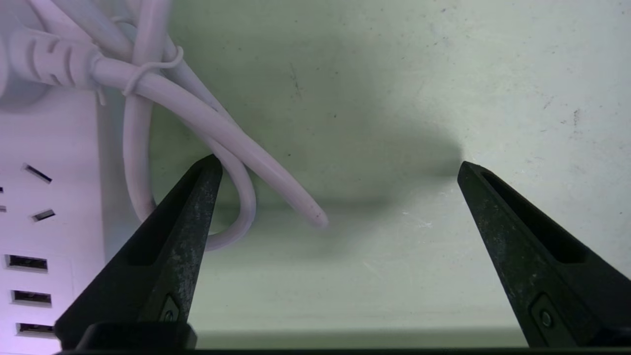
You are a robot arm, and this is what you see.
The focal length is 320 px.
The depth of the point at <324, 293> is 14.9 centimeters.
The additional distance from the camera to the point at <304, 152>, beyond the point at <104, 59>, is 5.2 centimeters.
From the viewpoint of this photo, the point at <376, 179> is 13.0 centimeters away.
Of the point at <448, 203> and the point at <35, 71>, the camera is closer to the point at <35, 71>.
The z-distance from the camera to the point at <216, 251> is 13.7 centimeters.
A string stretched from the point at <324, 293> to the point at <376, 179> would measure 6.0 centimeters.
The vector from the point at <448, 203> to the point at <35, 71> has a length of 14.1 centimeters.
